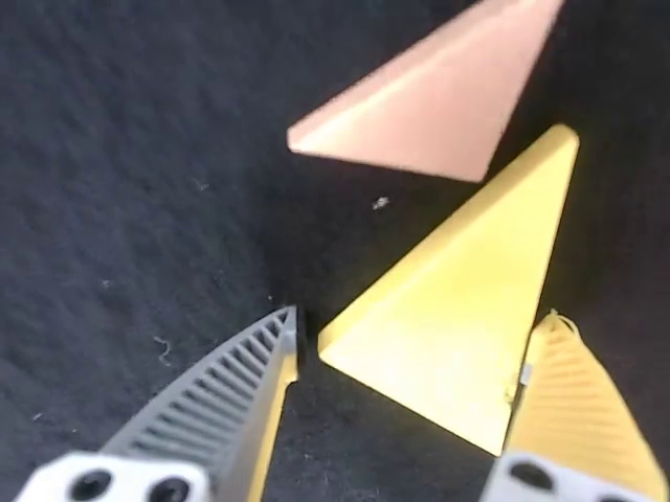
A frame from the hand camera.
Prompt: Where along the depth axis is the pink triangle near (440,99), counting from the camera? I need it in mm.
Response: About 81 mm.

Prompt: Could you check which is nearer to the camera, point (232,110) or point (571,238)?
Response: Point (232,110).

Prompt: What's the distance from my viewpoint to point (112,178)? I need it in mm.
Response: About 87 mm.

